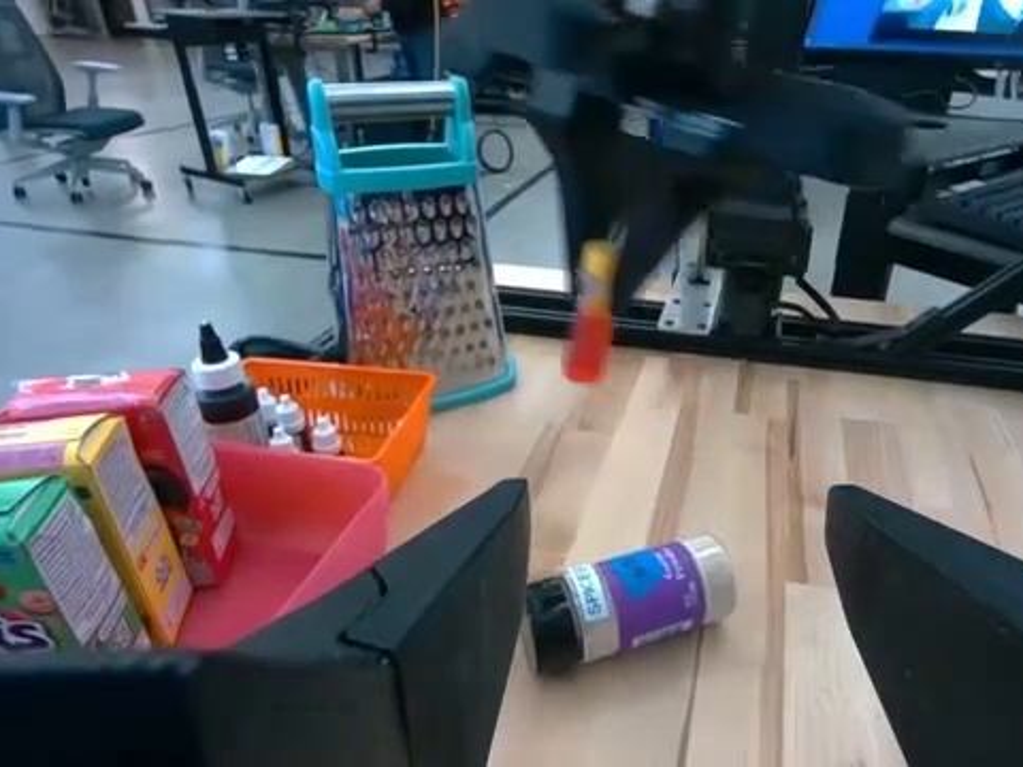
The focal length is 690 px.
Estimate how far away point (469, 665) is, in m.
0.078
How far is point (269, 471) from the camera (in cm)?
40.4
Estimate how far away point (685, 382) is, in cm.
61.2
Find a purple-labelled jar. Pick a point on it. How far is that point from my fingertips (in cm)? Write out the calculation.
Where the fingertips would meet: at (681, 510), depth: about 11.0 cm
Purple-labelled jar: at (627, 597), depth: about 34.3 cm
Ahead = object depth - fingertip depth = 34.3 - 11.0 = 23.3 cm
Right of the fingertips: about -0.5 cm
Down from the fingertips: about 8.4 cm
Total distance = sqrt(ahead^2 + right^2 + down^2) = sqrt(23.3^2 + (-0.5)^2 + 8.4^2) = 24.8 cm
